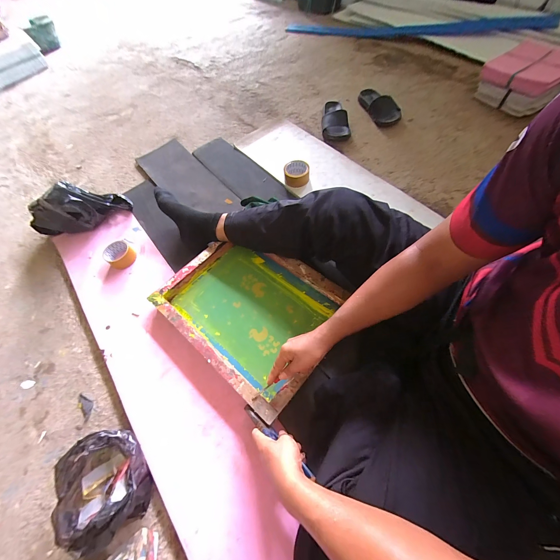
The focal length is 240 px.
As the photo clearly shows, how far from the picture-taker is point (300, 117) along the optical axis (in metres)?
1.099

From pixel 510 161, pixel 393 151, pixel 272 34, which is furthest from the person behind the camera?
pixel 272 34

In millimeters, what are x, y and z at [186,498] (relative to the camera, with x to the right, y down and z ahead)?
(-189, 443, 495)

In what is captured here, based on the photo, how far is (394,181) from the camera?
887mm

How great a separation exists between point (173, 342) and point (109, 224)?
50.1cm

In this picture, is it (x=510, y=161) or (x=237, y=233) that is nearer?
(x=510, y=161)

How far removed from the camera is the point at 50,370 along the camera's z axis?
2.119 ft

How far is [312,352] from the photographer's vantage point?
0.480 metres

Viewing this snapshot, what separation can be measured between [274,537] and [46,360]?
702 mm

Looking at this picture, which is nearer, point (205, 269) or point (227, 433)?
point (227, 433)

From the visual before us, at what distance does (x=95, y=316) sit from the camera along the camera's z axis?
2.278ft

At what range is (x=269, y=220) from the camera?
0.641 metres

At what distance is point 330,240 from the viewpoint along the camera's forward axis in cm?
56.3

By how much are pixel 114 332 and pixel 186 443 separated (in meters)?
0.354

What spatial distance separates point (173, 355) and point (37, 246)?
685 mm

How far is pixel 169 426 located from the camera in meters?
0.558

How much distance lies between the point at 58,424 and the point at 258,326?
526 millimetres

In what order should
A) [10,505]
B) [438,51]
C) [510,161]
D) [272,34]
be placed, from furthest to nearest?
[272,34] → [438,51] → [10,505] → [510,161]

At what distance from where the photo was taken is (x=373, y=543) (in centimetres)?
28.5

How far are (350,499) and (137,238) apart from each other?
2.884ft

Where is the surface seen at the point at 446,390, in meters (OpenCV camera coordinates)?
(0.311, 0.206, 0.457)

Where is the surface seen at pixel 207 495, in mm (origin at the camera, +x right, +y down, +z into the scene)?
(-146, 434, 492)

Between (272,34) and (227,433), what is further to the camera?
(272,34)
